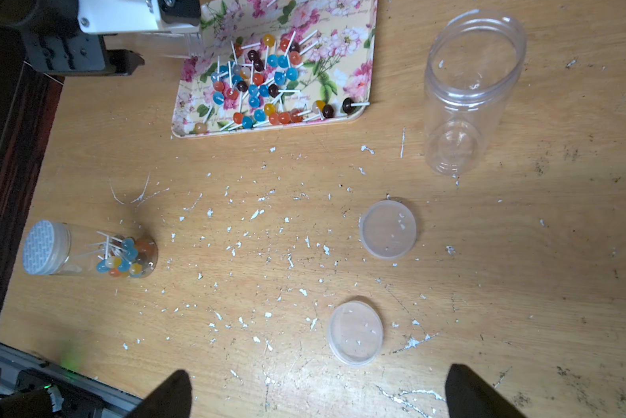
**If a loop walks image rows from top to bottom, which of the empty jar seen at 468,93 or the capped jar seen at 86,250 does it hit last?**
the capped jar

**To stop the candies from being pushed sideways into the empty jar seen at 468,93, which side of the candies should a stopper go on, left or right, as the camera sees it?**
right

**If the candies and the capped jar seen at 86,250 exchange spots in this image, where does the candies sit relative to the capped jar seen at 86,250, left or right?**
left

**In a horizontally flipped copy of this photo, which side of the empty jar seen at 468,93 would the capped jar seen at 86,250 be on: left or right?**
right

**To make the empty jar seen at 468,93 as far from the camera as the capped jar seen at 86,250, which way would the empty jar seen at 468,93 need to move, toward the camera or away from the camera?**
away from the camera

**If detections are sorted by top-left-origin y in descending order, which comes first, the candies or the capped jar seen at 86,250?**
the capped jar

